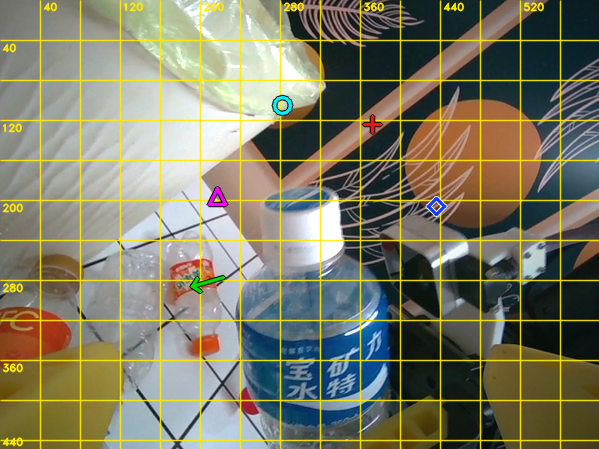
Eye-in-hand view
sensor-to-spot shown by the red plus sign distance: 70.0 centimeters
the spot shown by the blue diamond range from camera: 69.8 centimeters
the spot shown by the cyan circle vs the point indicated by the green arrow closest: the spot shown by the cyan circle
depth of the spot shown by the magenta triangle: 79.1 centimeters
